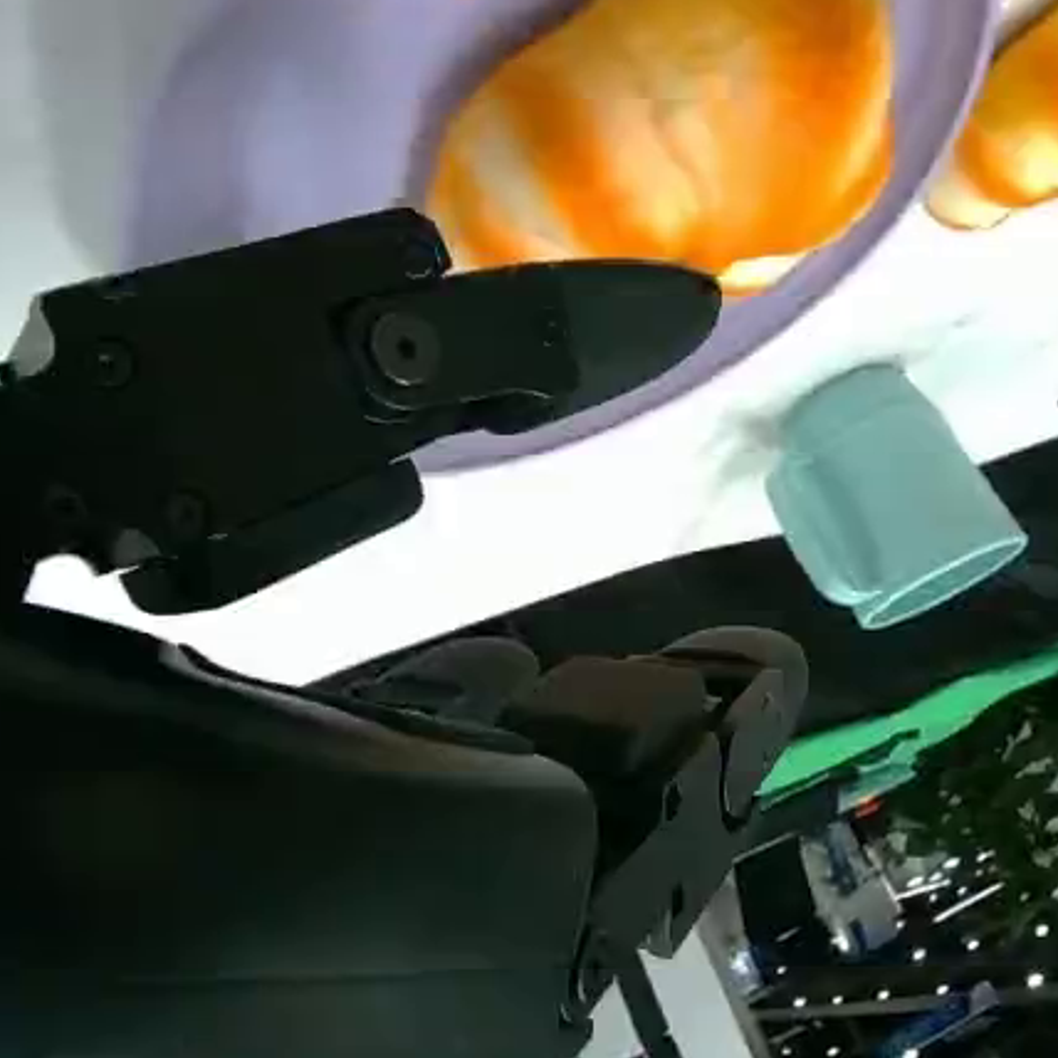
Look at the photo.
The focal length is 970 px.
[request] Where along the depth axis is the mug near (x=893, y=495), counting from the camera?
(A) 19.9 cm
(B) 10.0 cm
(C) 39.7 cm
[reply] C
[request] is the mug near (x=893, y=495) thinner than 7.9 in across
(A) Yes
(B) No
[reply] A
